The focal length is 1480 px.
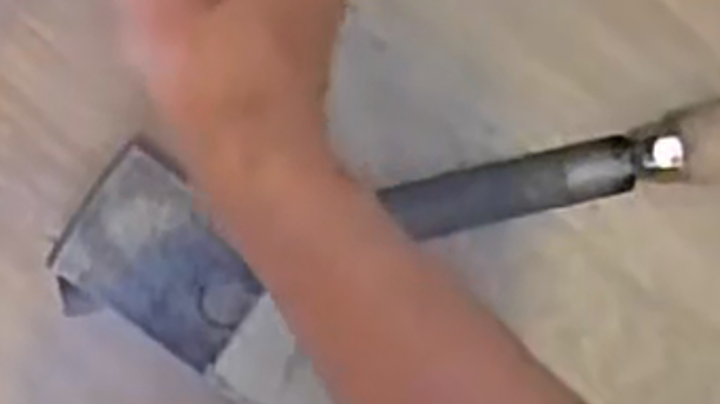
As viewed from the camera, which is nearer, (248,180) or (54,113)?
(248,180)

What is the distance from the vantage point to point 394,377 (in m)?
0.354

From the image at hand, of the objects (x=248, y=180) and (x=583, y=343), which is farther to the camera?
(x=583, y=343)

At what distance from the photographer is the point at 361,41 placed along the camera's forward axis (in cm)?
51.9

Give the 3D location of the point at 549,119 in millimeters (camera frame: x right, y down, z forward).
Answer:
(66, -29, 516)

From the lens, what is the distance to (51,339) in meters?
0.508

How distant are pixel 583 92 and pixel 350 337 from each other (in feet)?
0.613

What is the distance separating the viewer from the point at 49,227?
1.665 feet

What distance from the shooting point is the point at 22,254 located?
1.668 ft

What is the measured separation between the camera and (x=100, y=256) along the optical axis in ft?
1.647

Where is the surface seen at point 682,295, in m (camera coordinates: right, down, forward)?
(0.114, 0.033, 0.519)

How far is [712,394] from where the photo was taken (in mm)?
518

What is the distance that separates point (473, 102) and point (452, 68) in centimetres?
1.4

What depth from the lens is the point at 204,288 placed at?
19.86 inches

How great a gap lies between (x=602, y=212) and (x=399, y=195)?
0.073m

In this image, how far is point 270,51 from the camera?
1.271 feet

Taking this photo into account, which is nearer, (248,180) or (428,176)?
(248,180)

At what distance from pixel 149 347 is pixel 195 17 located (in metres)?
0.157

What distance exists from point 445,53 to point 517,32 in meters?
0.026

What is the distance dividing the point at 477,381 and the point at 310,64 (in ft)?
0.347

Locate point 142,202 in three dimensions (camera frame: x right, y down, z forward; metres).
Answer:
(-0.073, 0.000, 0.498)
